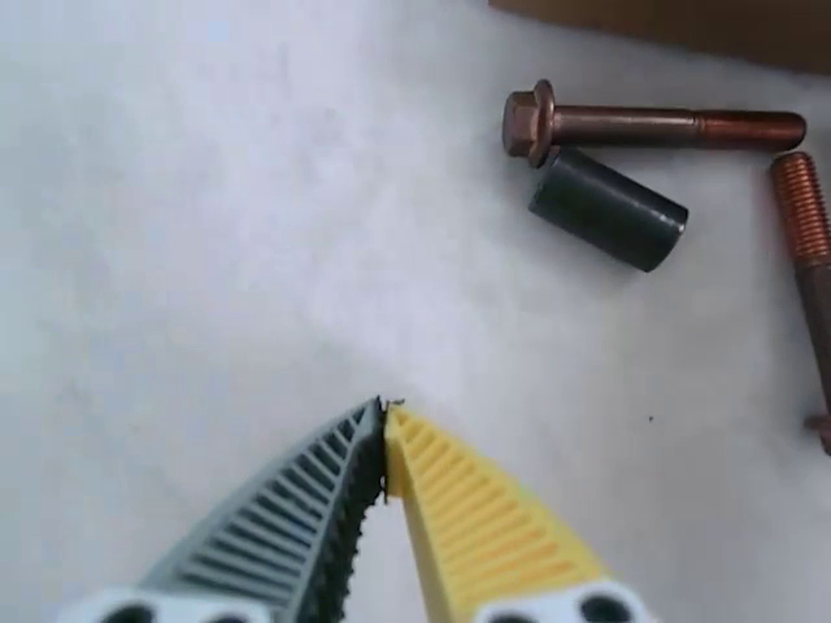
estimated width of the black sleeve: 0.018 m.
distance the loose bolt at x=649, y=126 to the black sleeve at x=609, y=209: 0.026 m.
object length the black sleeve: 0.035 m.
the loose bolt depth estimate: 0.147 m.
